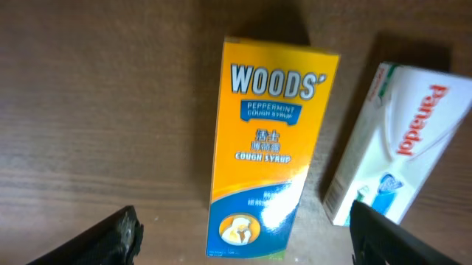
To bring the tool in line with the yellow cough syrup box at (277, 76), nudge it right.
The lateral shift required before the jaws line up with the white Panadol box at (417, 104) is 11 centimeters right.
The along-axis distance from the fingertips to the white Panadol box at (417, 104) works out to 7 centimeters.
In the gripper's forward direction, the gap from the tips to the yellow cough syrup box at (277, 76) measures 5 centimeters.
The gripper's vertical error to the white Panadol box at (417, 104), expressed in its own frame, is 3 centimeters up.
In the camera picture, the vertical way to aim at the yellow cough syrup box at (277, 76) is up.
